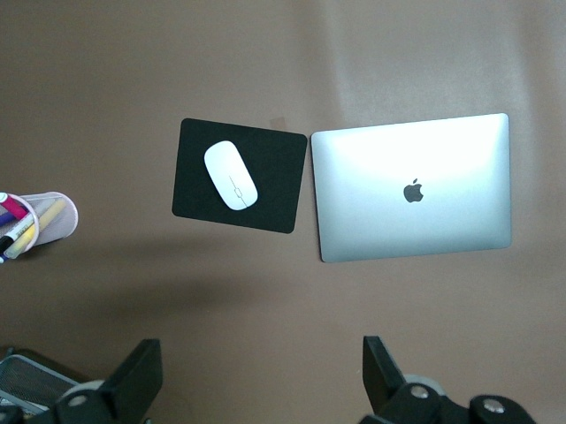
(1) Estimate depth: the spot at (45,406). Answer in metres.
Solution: 0.590 m.
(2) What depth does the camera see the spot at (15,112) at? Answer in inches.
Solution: 22.2 in.
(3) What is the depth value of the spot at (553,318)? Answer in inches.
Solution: 21.8 in.
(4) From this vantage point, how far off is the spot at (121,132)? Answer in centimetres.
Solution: 55.8 cm.
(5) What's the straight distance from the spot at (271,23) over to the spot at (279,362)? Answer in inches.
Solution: 21.9 in.
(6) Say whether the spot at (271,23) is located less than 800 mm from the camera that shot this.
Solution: Yes.
